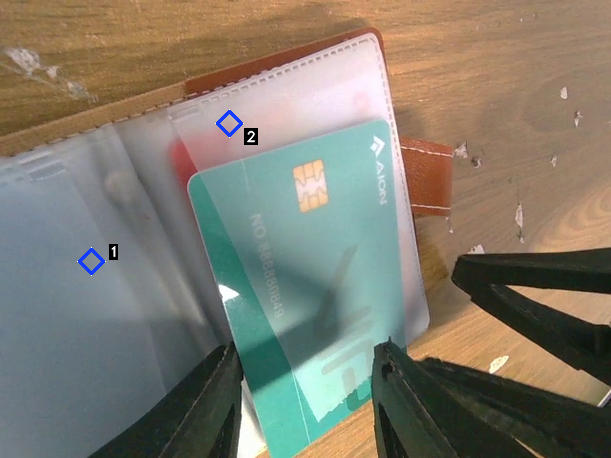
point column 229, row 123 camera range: 0.073 metres.
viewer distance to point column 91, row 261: 0.071 metres.
